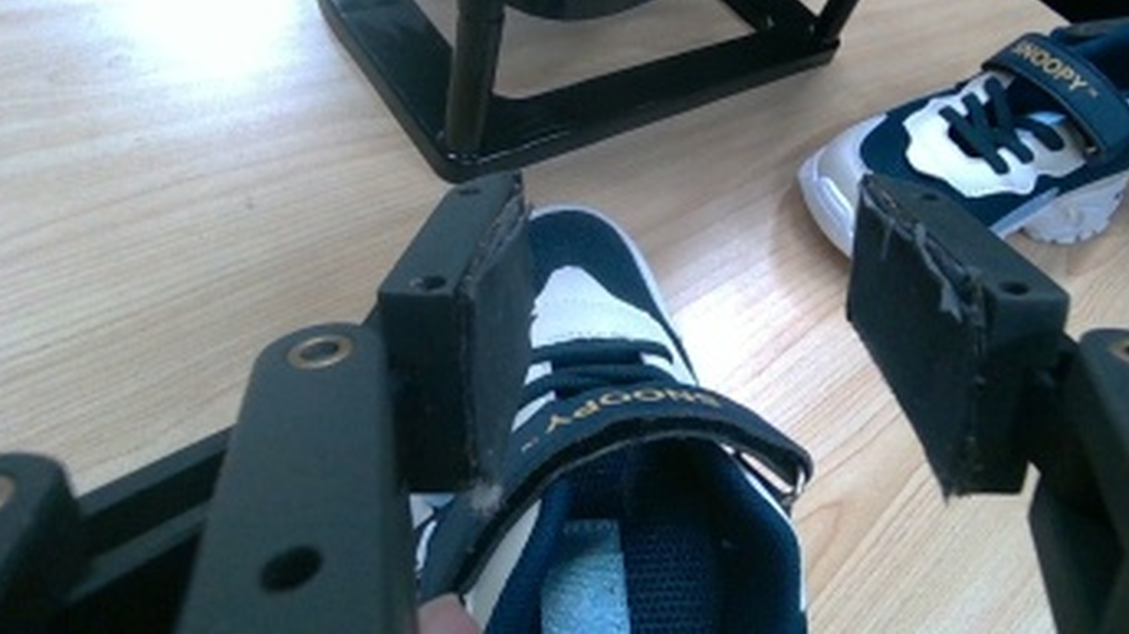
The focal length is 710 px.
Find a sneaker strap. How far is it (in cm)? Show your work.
Position in the image: (1045, 64)
Opposite edges: (1013, 43), (1126, 142)
Span in the image = sqrt((1126 - 1013)**2 + (142 - 43)**2) = 150 px
Real span ~ 7.2 cm
Distance from the camera = focal length * real span / span in the image = 710 * 7.2 / 150 = 34.1 cm
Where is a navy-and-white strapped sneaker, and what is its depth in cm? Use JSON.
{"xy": [1032, 142], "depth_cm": 33.0}
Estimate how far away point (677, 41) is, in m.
0.405
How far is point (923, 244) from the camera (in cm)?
9.2
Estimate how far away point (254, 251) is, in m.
0.249
